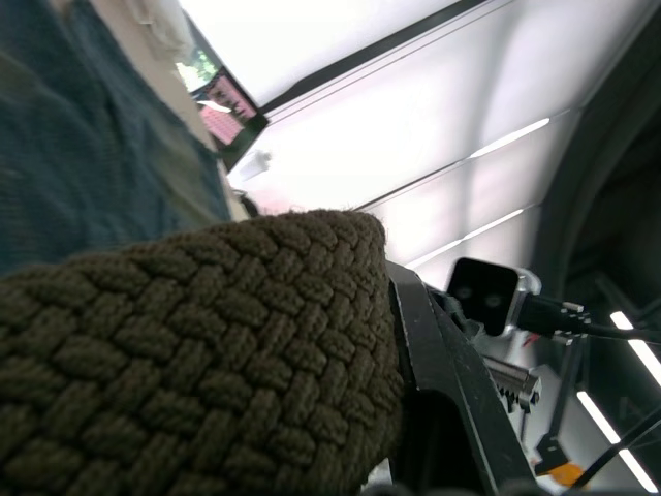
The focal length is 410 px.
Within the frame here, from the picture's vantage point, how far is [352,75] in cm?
146.3

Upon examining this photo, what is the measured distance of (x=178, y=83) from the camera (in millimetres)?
649

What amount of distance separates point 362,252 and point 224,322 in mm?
25

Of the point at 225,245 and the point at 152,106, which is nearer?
the point at 225,245

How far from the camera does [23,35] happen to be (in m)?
0.268

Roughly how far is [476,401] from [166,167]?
0.426m

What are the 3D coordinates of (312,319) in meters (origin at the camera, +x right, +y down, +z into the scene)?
(-0.003, 0.010, 0.060)

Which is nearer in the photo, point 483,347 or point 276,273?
point 276,273

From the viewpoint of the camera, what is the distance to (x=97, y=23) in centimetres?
41.2

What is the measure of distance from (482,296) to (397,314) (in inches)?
7.64

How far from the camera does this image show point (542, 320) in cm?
23.2

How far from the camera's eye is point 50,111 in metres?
0.262

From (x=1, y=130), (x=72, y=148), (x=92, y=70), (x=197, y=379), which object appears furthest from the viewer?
(x=92, y=70)

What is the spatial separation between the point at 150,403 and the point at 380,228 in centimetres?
4.6

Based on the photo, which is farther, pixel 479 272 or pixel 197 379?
pixel 479 272

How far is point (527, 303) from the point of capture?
23.6 cm

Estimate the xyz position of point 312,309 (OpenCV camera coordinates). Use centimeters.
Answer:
(-0.3, 0.9, 6.0)

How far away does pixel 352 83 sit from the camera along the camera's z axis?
149.4cm

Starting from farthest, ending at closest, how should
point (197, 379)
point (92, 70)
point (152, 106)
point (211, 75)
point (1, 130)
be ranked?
point (211, 75), point (152, 106), point (92, 70), point (1, 130), point (197, 379)

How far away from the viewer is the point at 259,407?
0.056 meters

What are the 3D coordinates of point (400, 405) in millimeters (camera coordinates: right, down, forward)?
(10, 24, 61)
